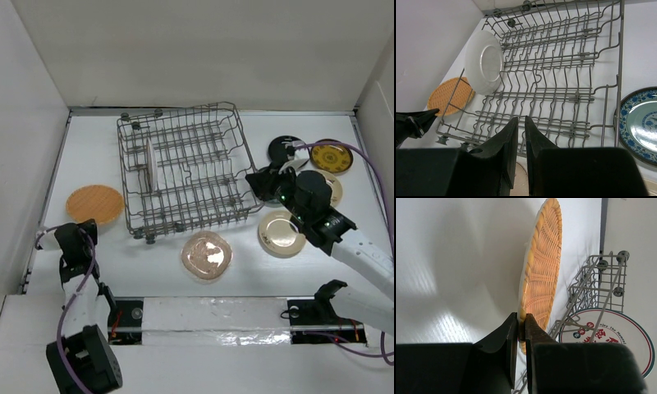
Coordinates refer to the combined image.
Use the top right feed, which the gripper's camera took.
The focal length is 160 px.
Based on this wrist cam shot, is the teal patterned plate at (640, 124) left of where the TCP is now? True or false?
false
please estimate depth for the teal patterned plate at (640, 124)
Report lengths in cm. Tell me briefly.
In camera coordinates, the teal patterned plate at (640, 124) has a depth of 29.9 cm.
